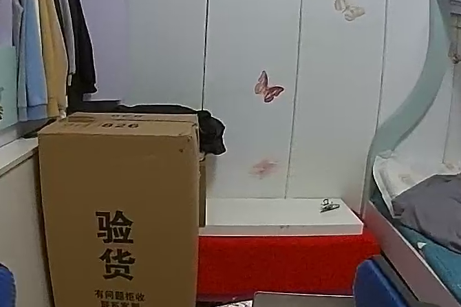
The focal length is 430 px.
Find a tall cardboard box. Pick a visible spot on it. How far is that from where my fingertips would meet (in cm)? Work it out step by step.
Where the fingertips would meet: at (184, 254), depth: about 13.1 cm
Tall cardboard box: at (118, 179), depth: about 113.3 cm
Forward = object depth - fingertip depth = 113.3 - 13.1 = 100.2 cm
Right of the fingertips: about -17.7 cm
Down from the fingertips: about 6.1 cm
Total distance = sqrt(forward^2 + right^2 + down^2) = sqrt(100.2^2 + (-17.7)^2 + 6.1^2) = 101.9 cm
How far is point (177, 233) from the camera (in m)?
1.175
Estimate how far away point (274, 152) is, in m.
1.835
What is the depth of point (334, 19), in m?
1.692
